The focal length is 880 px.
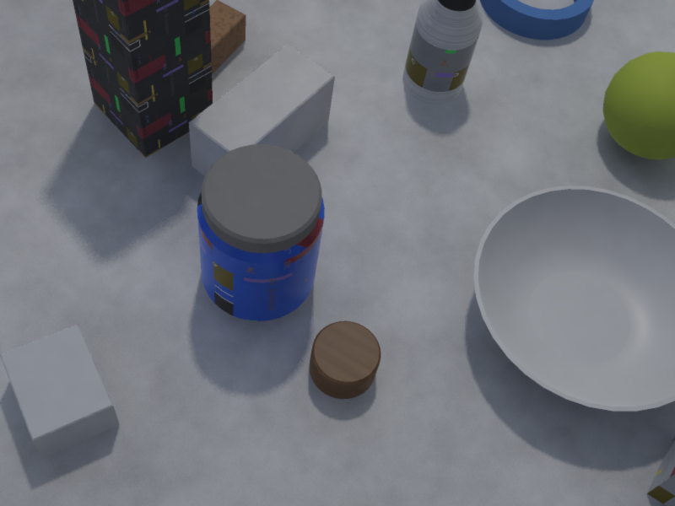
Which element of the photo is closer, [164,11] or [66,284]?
[164,11]

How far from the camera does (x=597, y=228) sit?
2.114 ft

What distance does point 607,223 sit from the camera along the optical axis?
642 mm

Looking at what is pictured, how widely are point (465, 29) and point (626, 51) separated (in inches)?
7.77

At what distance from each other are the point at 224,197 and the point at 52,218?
0.555 ft

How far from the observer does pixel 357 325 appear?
0.58 meters

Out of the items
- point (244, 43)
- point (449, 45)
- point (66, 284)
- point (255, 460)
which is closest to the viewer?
point (255, 460)

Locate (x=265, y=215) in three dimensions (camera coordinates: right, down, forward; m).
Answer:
(-0.043, -0.022, 0.522)

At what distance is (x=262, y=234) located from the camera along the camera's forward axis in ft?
1.69

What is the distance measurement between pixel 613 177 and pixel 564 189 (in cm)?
8.7

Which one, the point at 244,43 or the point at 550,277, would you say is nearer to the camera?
the point at 550,277

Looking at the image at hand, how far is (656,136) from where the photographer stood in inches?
25.95

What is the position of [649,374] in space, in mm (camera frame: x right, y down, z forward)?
(210, 82, 594)

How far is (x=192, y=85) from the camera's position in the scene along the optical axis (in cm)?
63.8

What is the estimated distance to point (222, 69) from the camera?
71.3 centimetres

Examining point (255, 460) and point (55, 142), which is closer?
point (255, 460)

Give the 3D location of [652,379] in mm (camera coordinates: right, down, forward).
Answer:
(211, 84, 589)

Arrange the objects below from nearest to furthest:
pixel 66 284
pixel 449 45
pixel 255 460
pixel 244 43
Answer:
pixel 255 460 < pixel 66 284 < pixel 449 45 < pixel 244 43

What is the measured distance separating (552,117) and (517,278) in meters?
0.17

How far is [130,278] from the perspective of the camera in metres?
0.61

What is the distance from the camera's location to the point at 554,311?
62.4 centimetres

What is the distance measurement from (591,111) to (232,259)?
14.15 inches

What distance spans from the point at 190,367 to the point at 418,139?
10.17 inches
